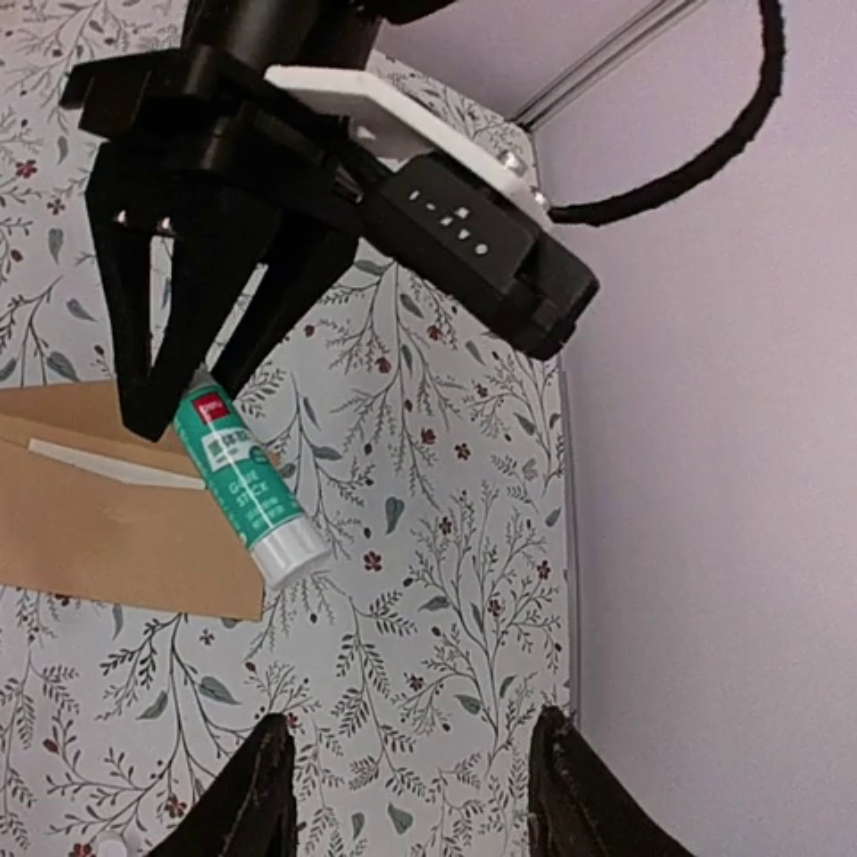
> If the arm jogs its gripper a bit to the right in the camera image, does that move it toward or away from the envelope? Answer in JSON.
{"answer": "away from"}
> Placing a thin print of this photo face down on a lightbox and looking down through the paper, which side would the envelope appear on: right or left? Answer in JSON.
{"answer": "right"}
